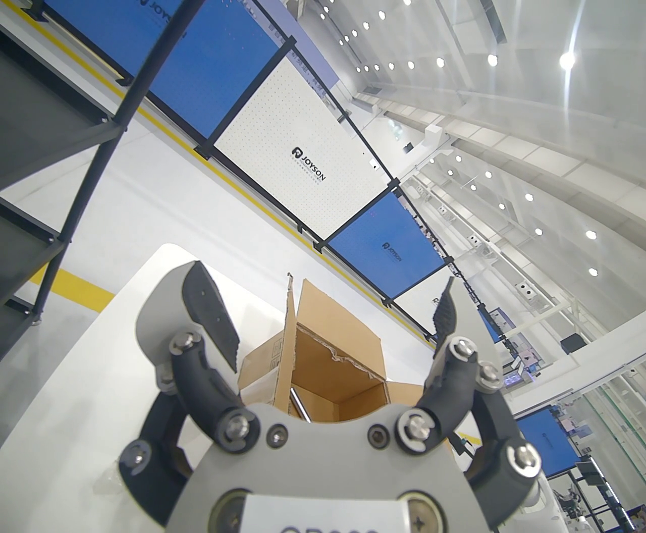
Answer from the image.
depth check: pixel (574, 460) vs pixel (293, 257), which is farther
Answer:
Pixel (574, 460) is the more distant one.
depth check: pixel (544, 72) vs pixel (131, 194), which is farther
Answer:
Pixel (544, 72) is the more distant one.
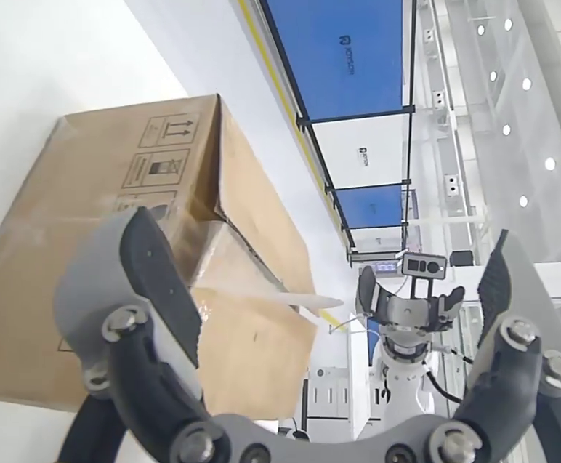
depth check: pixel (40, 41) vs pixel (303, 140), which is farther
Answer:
Pixel (303, 140) is the more distant one.
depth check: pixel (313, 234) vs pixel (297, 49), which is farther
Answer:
Pixel (313, 234) is the more distant one.
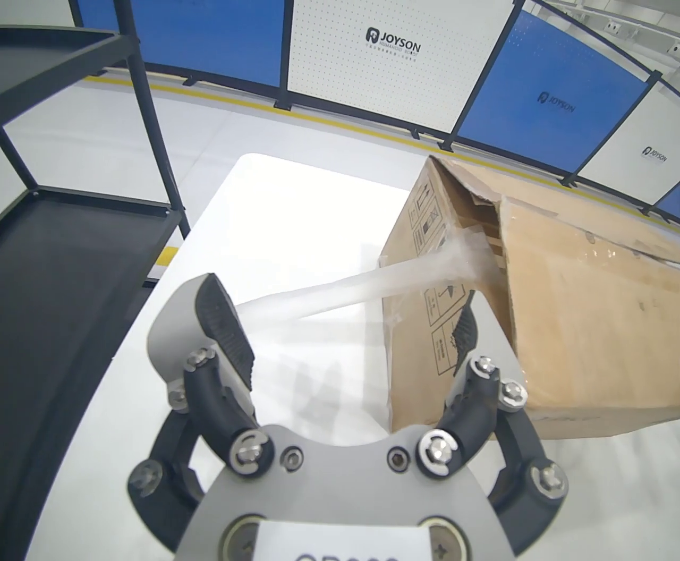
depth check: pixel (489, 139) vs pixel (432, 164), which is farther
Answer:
Pixel (489, 139) is the more distant one.
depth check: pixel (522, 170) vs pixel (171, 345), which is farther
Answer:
Pixel (522, 170) is the more distant one.
